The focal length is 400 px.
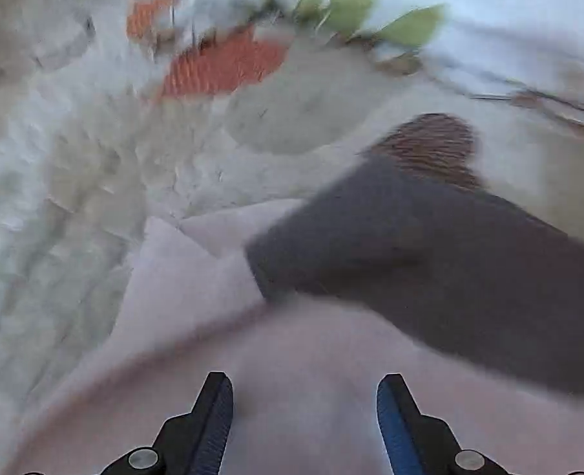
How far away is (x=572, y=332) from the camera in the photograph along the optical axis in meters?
0.136

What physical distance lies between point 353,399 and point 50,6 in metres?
0.508

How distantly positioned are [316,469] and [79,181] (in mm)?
194

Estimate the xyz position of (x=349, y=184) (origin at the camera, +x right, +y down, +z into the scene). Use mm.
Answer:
(28, -26, 193)

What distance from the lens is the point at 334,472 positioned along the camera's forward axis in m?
0.121

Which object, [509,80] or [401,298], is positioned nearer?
[401,298]

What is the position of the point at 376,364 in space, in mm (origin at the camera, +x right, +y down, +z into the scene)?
(32, 48, 142)

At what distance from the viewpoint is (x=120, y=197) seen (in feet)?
0.659

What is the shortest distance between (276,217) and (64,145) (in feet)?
0.500

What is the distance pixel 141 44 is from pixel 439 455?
1.072ft

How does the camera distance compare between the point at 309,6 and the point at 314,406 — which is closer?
the point at 314,406

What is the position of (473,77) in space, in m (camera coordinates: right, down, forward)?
(0.122, -0.112, 0.236)

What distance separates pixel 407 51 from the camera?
0.804ft

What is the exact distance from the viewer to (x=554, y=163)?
0.203 m

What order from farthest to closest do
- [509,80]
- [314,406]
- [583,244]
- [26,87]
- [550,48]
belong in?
[26,87]
[509,80]
[550,48]
[583,244]
[314,406]

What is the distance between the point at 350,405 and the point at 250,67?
21.8 cm

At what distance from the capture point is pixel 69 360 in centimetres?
15.3

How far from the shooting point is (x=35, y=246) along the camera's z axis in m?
0.183

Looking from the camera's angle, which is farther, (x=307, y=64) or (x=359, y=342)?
(x=307, y=64)

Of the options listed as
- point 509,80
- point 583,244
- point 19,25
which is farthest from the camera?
point 19,25

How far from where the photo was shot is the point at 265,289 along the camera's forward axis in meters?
0.158

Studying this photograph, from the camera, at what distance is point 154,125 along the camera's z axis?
22.8cm

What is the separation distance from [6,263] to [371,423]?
7.86 inches
